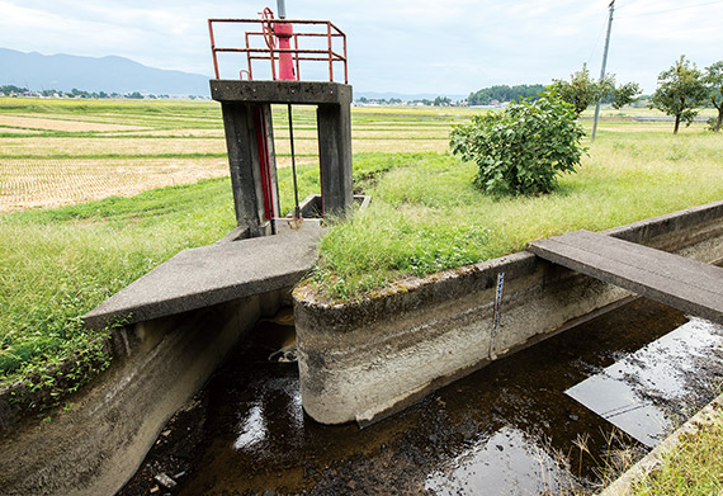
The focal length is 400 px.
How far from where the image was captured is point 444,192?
9.12 m

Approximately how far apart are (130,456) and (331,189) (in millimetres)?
4230

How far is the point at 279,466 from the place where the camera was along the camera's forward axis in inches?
159

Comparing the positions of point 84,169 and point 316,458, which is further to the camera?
point 84,169

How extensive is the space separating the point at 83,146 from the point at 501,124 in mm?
27158

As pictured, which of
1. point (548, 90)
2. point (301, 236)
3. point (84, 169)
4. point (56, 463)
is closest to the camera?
point (56, 463)

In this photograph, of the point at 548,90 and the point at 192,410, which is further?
the point at 548,90

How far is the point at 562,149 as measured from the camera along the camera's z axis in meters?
8.41

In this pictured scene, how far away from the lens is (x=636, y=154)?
1468cm

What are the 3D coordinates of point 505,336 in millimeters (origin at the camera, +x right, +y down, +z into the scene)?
(1999, 1227, 5381)

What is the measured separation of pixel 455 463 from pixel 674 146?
18.0 m

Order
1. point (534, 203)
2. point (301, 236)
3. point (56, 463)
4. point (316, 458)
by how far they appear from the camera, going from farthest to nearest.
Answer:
point (534, 203), point (301, 236), point (316, 458), point (56, 463)

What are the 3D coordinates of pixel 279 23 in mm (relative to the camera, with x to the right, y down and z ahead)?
(-1123, -3152, 5869)

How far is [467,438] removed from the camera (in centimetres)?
420

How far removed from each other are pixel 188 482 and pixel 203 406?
1.08m

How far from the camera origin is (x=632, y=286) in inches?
165

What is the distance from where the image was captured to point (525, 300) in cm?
539

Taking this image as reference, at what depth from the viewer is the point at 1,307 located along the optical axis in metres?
3.82

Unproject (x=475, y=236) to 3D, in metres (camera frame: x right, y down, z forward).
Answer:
(1.59, -0.16, 5.47)

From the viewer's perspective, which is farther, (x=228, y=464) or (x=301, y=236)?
(x=301, y=236)

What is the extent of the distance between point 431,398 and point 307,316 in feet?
6.30

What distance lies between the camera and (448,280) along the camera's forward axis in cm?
447

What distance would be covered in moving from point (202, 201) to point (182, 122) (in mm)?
42313
